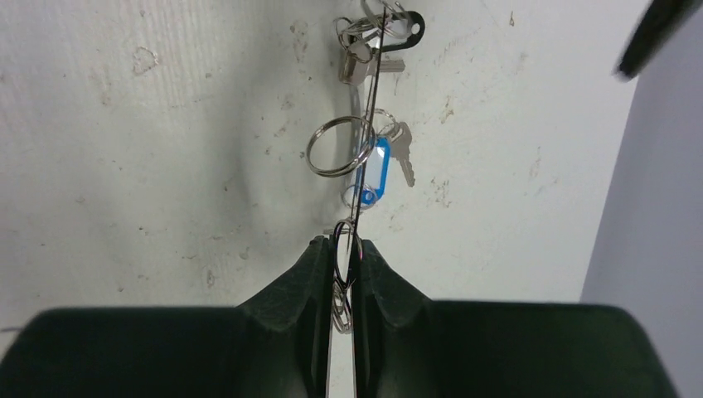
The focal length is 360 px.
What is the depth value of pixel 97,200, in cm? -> 17.0 cm.
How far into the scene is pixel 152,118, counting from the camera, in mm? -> 172 mm.
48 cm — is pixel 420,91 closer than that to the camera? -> Yes.
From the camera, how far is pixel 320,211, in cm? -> 24.3 cm.
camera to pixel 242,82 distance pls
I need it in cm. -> 19.0 cm.
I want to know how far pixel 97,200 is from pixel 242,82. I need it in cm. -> 9.1 cm.
